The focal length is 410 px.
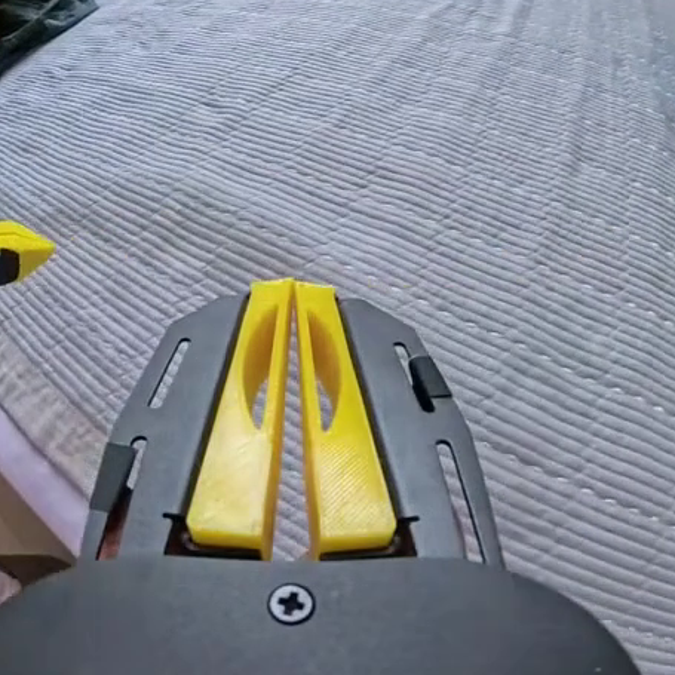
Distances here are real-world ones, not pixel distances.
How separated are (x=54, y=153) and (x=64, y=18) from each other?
42.4cm

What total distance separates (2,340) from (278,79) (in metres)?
0.350

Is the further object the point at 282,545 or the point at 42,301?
the point at 42,301

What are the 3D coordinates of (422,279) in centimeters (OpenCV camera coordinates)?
(5.4, -3.6, 25.8)

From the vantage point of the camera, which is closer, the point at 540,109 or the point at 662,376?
the point at 662,376

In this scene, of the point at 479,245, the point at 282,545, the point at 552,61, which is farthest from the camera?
the point at 552,61

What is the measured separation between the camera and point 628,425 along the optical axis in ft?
0.687

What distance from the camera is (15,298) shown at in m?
0.273

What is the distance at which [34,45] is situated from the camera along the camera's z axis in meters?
0.463

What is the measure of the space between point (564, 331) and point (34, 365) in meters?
0.361

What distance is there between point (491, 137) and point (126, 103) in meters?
0.371

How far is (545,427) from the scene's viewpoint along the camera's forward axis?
21.6cm

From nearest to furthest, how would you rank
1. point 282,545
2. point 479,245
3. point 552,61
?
point 282,545
point 479,245
point 552,61

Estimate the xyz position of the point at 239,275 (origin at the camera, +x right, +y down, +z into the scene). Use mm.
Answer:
(-65, -41, 268)

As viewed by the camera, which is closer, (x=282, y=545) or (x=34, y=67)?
(x=282, y=545)

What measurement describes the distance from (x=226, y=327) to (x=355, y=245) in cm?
19.0

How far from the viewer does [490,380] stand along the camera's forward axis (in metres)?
0.229

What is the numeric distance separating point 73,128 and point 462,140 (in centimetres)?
39.8

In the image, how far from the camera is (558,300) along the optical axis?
24.6 centimetres

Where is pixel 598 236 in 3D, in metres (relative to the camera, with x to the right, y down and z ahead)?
(0.188, -0.066, 0.260)

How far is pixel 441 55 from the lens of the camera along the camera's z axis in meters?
0.361

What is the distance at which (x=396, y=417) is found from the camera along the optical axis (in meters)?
0.080

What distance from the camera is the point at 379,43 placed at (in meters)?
0.374
